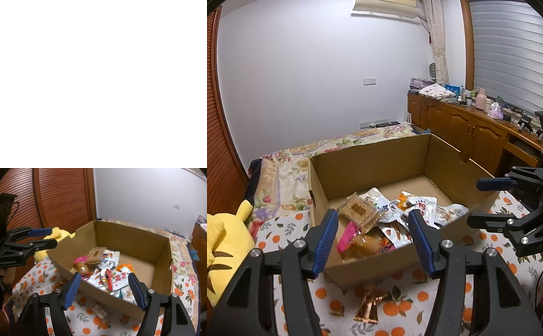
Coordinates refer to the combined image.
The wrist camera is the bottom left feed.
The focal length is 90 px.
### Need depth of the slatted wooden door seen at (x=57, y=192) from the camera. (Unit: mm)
I'd say 626 mm.

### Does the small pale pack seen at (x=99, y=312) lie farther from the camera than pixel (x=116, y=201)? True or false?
false

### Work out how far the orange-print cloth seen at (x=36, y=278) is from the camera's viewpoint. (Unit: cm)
26.8 cm or so.

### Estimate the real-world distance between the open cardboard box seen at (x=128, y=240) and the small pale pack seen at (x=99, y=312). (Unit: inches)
Best guess: 10.0 in.

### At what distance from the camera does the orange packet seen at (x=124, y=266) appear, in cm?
Approximately 26.6 cm.

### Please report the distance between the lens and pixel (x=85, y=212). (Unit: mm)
Pixel (x=85, y=212) sits about 1091 mm away.

